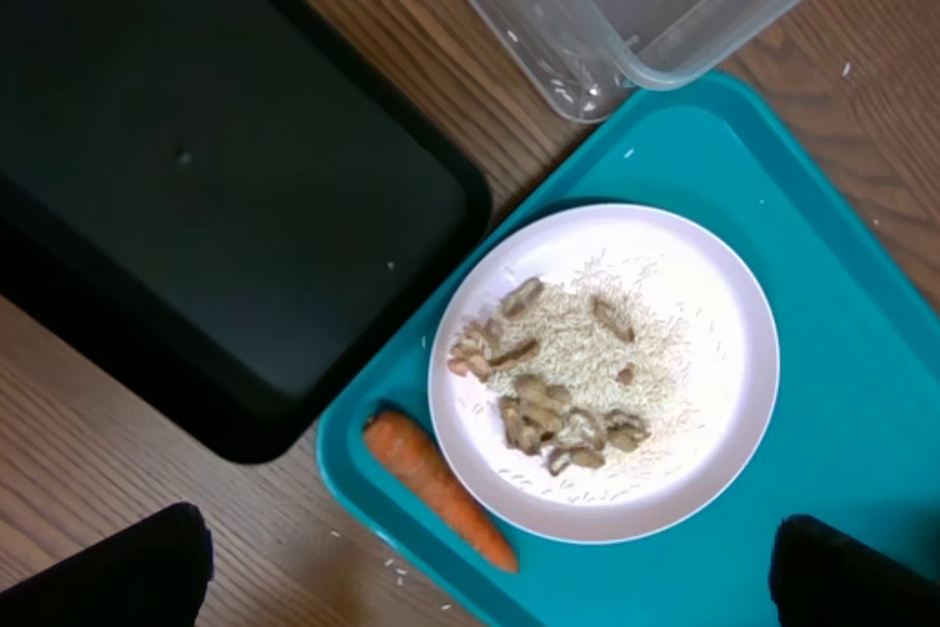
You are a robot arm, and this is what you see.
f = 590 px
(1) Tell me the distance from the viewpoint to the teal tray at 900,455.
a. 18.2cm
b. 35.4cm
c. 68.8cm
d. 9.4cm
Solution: b
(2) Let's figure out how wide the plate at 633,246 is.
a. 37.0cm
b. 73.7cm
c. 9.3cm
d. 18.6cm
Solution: d
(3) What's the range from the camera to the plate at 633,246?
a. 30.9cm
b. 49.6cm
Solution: a
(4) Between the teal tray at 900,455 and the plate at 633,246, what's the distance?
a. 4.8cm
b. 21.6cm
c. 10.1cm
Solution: b
